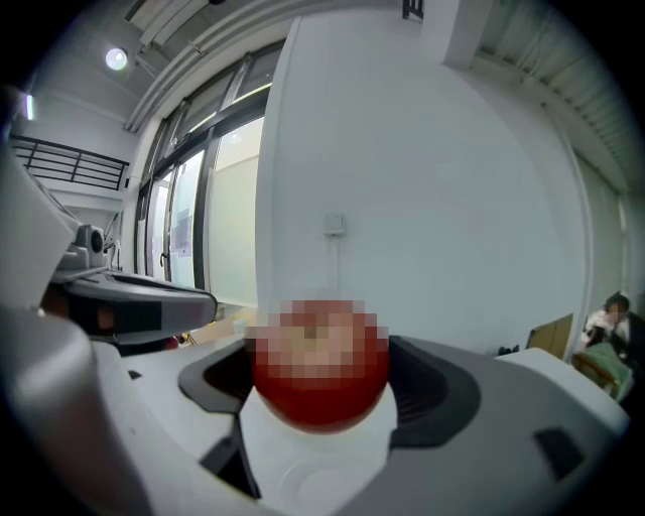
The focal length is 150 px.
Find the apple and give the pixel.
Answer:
[320,372]

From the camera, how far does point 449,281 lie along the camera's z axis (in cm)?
48.1

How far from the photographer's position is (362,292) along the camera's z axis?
565 millimetres

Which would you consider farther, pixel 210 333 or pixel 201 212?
pixel 201 212

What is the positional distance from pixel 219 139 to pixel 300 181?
1.485 m

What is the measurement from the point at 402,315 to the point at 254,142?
5.329 feet

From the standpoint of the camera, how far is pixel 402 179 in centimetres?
51.7

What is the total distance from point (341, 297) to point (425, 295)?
0.328 metres

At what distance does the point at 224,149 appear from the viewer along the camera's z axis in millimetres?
1178

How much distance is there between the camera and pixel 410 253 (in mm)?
519

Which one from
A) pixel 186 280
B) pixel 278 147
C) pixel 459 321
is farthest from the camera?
pixel 186 280

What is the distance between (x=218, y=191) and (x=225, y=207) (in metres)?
0.214

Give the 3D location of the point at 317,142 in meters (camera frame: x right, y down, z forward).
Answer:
(-0.026, -0.524, 0.588)

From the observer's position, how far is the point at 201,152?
1216mm

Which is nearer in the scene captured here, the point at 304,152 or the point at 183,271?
the point at 304,152

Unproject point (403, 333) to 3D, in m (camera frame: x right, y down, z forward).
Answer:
(0.312, 0.290, 0.520)

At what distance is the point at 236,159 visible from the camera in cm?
112.4

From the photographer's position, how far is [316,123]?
0.586 m
